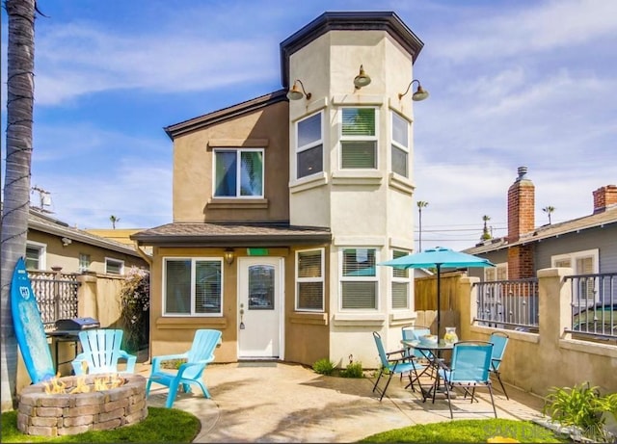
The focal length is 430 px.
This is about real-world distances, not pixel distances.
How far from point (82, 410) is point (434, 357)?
511 centimetres

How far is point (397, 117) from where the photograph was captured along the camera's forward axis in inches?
413

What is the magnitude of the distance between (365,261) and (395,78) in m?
4.46

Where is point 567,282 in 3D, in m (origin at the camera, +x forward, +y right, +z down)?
(7.18, 4.28, 1.00)

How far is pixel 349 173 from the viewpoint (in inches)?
390

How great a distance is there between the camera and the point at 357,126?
33.2 ft

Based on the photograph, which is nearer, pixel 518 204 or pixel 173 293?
pixel 173 293

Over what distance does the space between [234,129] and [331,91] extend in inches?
114

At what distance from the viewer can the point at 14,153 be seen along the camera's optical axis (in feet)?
21.6

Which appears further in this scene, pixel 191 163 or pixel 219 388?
pixel 191 163

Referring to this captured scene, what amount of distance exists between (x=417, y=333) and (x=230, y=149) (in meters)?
6.50

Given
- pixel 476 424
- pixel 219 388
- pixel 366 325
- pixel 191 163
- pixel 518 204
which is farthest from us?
pixel 518 204

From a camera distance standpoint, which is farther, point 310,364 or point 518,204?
point 518,204

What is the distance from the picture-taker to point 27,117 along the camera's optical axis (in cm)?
673

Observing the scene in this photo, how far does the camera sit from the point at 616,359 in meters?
5.88

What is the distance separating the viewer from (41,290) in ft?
26.8

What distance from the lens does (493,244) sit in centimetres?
1969

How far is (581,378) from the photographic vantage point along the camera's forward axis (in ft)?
21.3

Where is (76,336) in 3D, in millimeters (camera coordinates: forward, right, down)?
(8156, -4353, 2154)

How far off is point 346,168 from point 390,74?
249cm

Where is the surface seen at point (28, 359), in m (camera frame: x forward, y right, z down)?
(6.30, -4.06, 2.00)

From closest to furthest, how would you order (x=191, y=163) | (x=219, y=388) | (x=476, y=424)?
(x=476, y=424), (x=219, y=388), (x=191, y=163)

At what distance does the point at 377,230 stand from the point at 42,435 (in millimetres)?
7037
